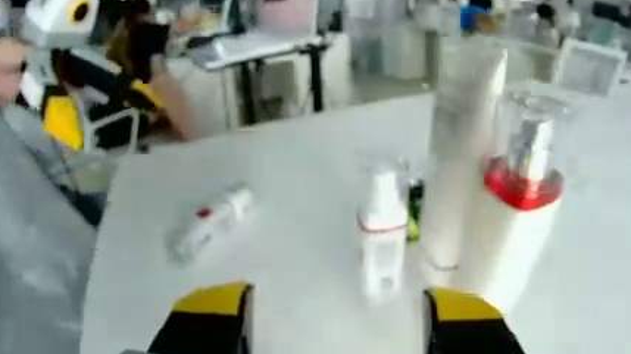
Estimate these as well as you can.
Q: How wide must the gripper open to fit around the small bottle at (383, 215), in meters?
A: 0.027
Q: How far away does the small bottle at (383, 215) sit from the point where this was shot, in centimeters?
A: 17.3
